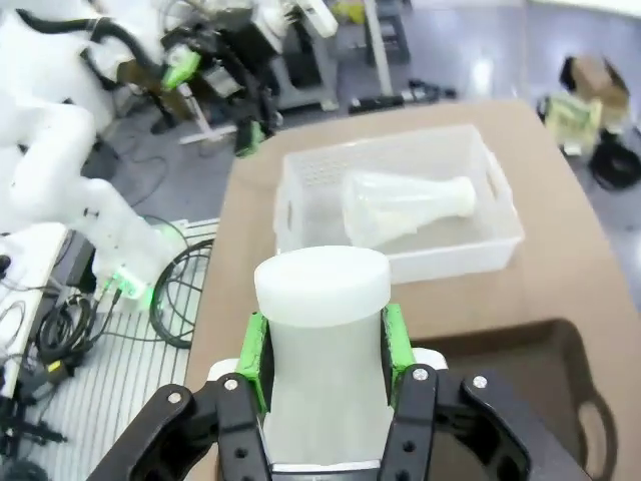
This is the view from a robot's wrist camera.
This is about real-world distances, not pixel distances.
- Tell me the distance between point (339, 95) and point (493, 413).
- Around 248.1 cm.
- Give me the depth of point (597, 270).
- Around 37.6 cm.
- Which sits closer to the camera, point (339, 95) or point (533, 273), in this frame?
- Point (533, 273).
- Which one's nearer, point (197, 252) or point (352, 161)?
- Point (352, 161).
- does point (481, 151) sit further than 30 cm away from the lens
(yes/no)
- Yes.
- Between point (197, 252) and point (481, 151), how far is it?
- Around 57.2 cm.
- Based on this photo, what's the distance between point (597, 270) and point (352, 161)?
- Around 38.0 cm.
